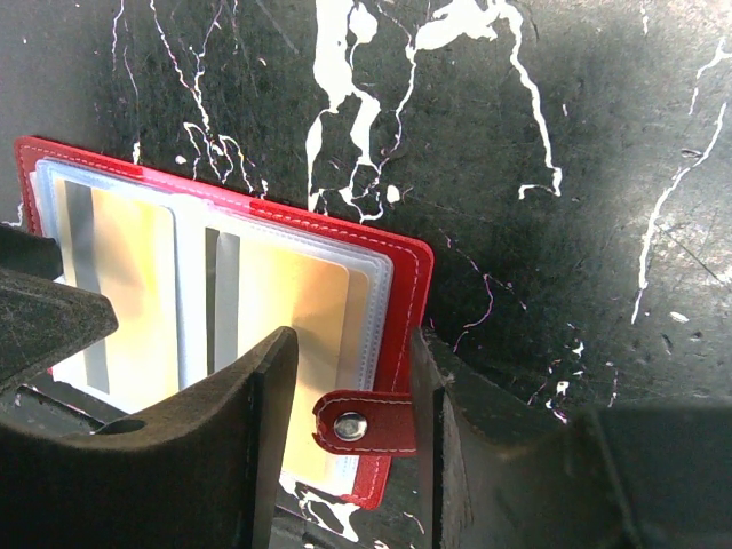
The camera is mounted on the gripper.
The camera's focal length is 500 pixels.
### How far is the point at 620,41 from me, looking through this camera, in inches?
The point at 620,41 lies at roughly 4.1 inches from the camera.

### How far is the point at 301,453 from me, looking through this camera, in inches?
The point at 301,453 lies at roughly 7.0 inches from the camera.

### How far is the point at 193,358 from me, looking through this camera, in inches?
The point at 193,358 lies at roughly 7.2 inches from the camera.

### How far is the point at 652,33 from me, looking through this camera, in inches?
The point at 652,33 lies at roughly 4.0 inches from the camera.

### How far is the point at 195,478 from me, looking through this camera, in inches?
The point at 195,478 lies at roughly 2.6 inches from the camera.

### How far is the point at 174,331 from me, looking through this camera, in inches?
The point at 174,331 lies at roughly 7.1 inches from the camera.

